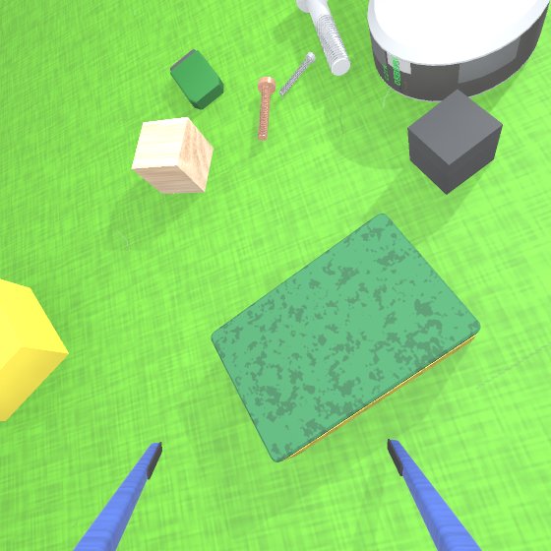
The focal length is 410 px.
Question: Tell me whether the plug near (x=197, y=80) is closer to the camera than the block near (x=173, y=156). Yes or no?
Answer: No.

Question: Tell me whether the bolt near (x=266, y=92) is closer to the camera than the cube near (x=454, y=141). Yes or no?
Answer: No.

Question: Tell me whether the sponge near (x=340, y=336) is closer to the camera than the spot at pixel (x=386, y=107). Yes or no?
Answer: Yes.

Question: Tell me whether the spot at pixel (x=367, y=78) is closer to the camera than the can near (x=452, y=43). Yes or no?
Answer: No.

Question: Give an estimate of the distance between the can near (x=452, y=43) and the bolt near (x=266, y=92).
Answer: Approximately 10.9 centimetres.

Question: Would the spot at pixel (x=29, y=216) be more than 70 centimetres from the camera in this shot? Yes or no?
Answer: No.

